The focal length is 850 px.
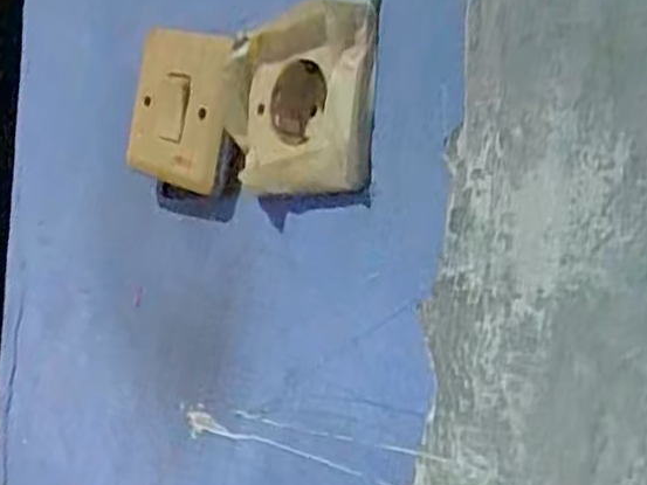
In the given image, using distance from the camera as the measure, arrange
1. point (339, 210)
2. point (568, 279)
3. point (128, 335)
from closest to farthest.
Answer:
point (568, 279)
point (339, 210)
point (128, 335)

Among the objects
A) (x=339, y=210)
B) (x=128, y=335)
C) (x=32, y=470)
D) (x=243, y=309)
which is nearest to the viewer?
(x=339, y=210)

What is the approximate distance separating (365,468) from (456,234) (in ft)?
0.35

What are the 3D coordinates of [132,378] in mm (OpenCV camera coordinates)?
(-116, 82, 509)

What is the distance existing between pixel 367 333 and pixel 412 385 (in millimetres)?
30

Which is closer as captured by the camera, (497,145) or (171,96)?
(497,145)

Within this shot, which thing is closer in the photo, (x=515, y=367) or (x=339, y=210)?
(x=515, y=367)

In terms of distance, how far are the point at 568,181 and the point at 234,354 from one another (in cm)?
20.3

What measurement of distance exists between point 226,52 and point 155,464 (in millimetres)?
234

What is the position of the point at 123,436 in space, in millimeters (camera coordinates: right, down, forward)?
(-121, 117, 506)

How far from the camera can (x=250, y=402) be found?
40.8 cm

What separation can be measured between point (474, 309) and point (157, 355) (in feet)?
0.79

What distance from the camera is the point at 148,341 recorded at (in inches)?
19.72

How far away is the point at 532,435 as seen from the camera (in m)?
0.29

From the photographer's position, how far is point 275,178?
15.17 inches

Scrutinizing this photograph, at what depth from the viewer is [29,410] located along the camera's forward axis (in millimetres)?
606

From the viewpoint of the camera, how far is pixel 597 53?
0.28m

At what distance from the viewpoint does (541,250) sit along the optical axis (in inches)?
11.37

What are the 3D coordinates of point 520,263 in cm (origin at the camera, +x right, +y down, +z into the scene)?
(6.7, 0.7, 29.4)

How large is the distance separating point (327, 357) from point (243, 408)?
2.69 inches

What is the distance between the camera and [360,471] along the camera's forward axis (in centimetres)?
35.0

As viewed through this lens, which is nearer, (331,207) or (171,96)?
(331,207)

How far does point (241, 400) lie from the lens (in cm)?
41.5
